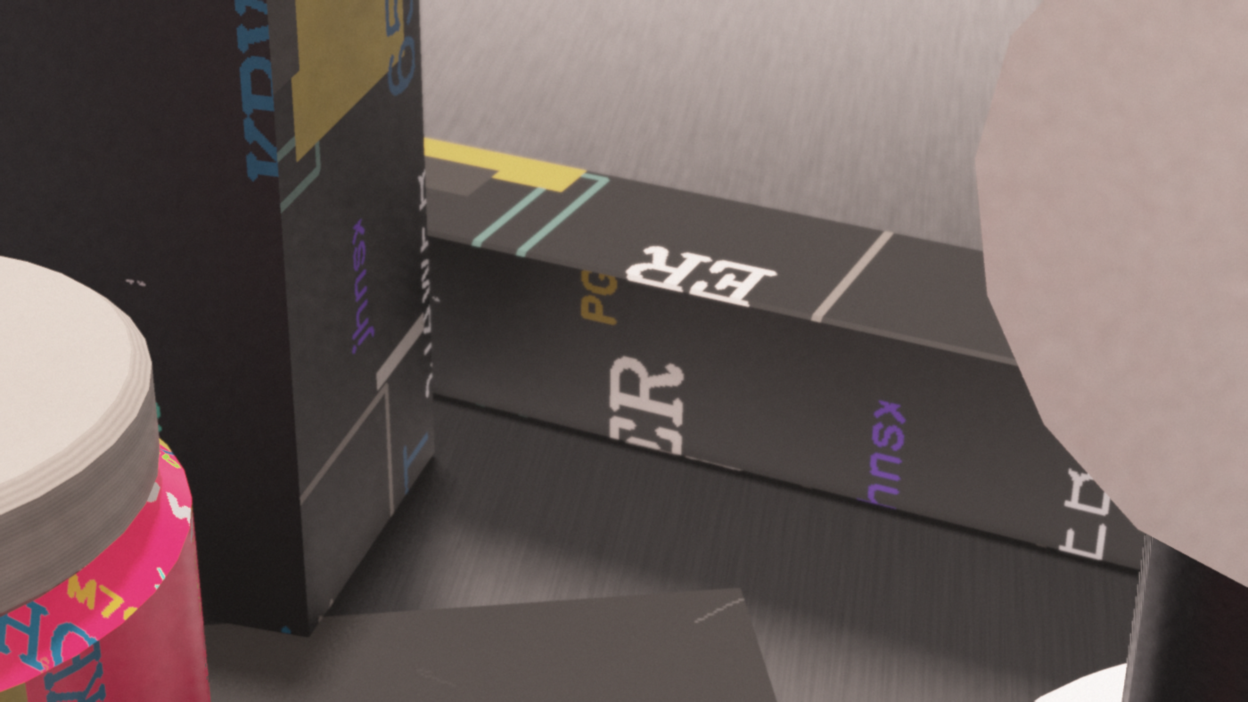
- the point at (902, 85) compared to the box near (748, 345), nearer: the box near (748, 345)
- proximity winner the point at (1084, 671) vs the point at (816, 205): the point at (1084, 671)
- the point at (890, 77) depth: 63 cm
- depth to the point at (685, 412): 44 cm
